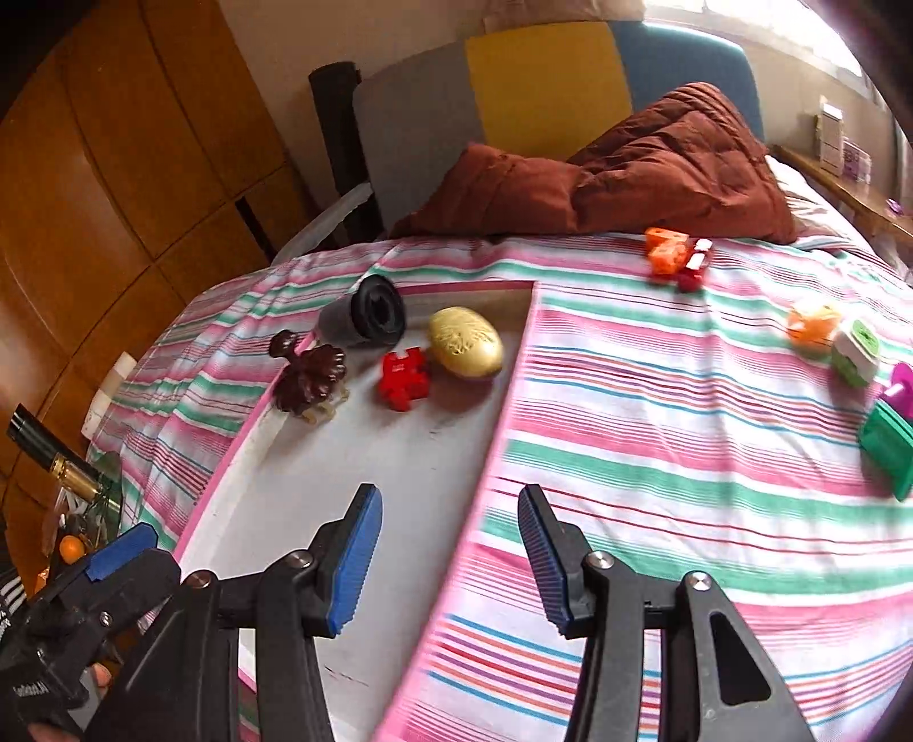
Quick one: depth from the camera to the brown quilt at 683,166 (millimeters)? about 264 mm
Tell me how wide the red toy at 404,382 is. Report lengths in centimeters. about 3.5 cm
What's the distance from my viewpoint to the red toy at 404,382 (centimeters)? about 22.9 cm
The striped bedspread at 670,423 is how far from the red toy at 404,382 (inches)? about 6.7 in
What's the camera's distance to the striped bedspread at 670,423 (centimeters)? about 17.6 cm
